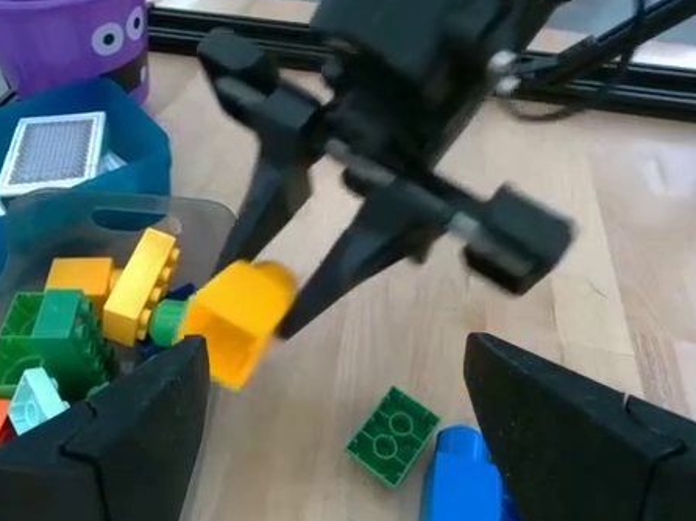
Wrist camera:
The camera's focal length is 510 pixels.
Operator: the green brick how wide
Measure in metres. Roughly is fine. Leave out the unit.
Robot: 0.03
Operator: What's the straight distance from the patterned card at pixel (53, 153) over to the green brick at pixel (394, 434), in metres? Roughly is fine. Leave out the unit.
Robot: 0.30
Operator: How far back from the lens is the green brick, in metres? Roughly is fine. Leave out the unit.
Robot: 0.27
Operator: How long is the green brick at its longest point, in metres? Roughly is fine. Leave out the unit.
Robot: 0.05
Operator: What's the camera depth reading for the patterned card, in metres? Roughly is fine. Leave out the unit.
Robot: 0.37
